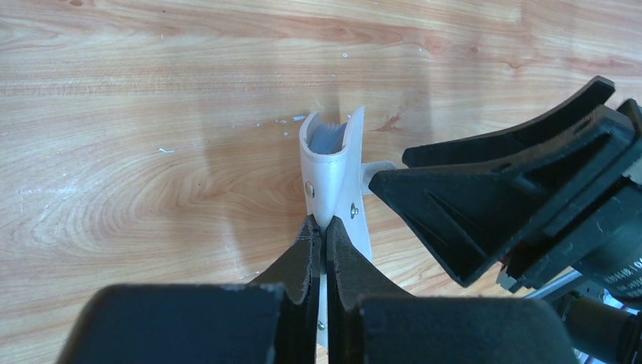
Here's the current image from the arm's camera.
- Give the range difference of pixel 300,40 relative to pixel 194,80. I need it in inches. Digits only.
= 1
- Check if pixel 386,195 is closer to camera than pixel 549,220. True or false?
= False
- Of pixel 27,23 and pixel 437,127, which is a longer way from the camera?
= pixel 437,127
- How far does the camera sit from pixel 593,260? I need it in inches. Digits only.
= 6
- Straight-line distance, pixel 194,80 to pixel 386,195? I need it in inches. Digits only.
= 5
